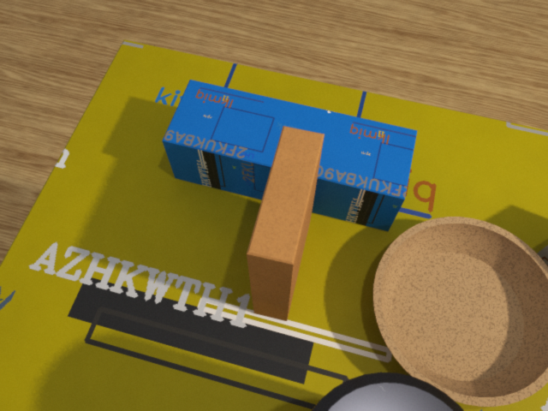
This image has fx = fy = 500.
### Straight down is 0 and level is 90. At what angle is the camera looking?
27°

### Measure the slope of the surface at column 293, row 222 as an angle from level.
0°

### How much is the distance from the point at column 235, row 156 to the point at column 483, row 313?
7 inches

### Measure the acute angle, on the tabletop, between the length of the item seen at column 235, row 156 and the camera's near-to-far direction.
75°

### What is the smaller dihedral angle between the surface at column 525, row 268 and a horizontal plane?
64°

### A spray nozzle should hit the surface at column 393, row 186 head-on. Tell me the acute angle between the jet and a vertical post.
0°

